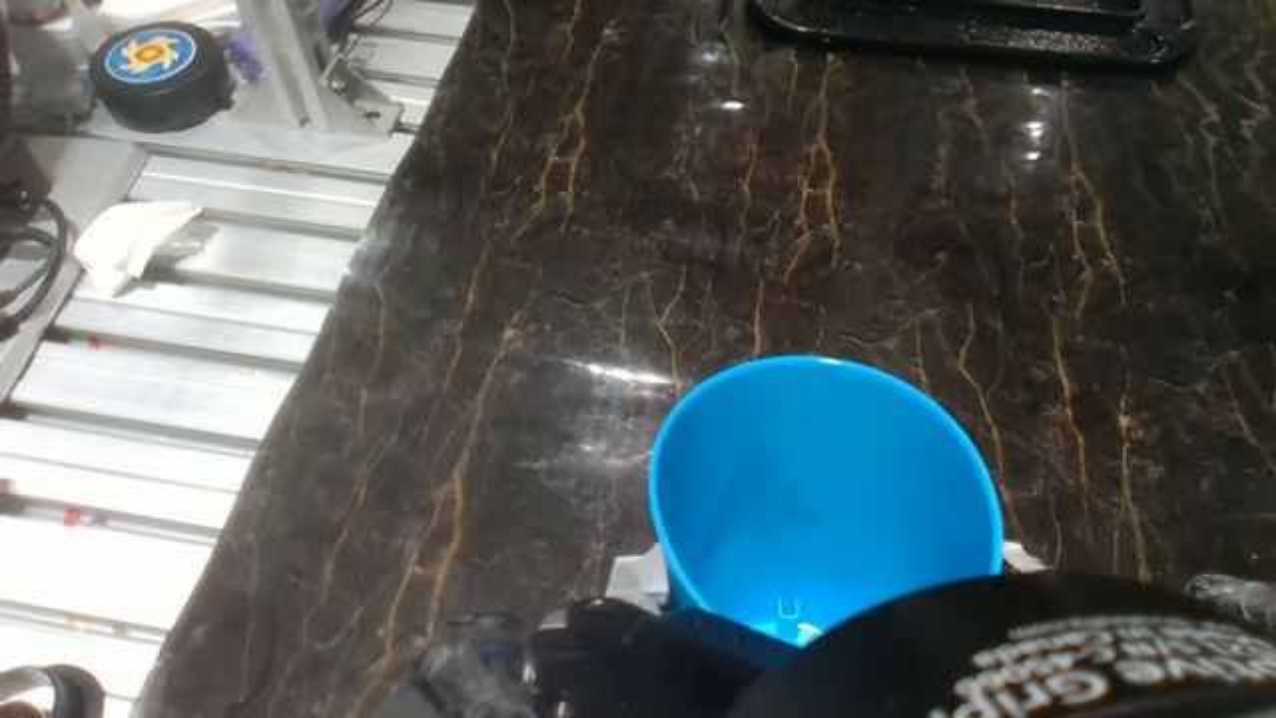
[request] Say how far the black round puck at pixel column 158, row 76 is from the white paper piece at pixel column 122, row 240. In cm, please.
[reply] 11.2 cm
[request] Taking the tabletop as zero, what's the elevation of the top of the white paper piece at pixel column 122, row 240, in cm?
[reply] 2.2 cm
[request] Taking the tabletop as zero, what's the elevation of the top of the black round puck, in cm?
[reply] 3.8 cm
